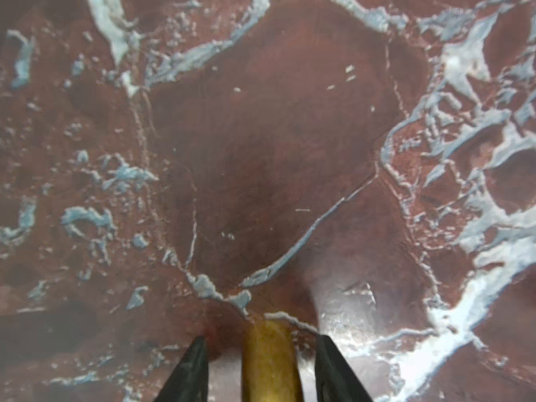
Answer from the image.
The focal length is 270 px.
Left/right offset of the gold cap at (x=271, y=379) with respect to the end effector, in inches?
right by 0.1 in

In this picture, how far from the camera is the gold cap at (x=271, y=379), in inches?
2.9 in

